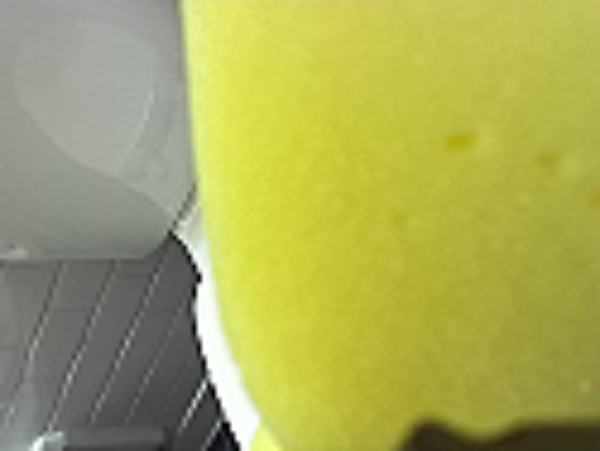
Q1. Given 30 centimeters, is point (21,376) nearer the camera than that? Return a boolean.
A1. False

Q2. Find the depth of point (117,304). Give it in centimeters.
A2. 72.8

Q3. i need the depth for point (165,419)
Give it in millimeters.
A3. 971

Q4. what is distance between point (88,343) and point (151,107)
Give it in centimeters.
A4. 48.6

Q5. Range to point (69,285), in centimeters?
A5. 65.8

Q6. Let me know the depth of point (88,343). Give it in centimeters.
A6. 73.5

